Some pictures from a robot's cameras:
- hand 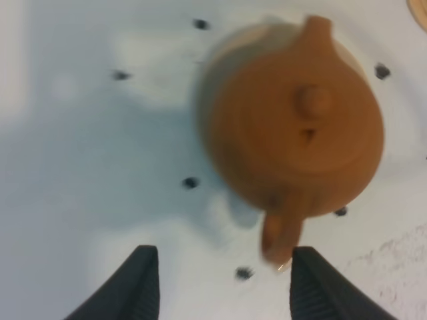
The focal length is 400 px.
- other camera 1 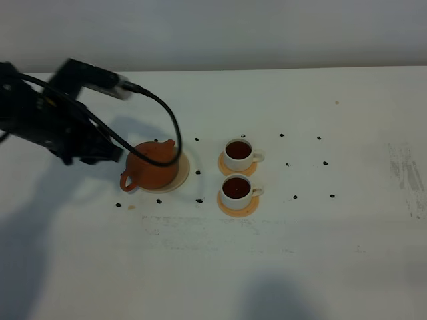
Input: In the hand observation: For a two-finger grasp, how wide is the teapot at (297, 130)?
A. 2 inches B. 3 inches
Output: B
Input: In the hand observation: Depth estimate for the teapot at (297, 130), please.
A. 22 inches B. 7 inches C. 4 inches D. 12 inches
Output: B
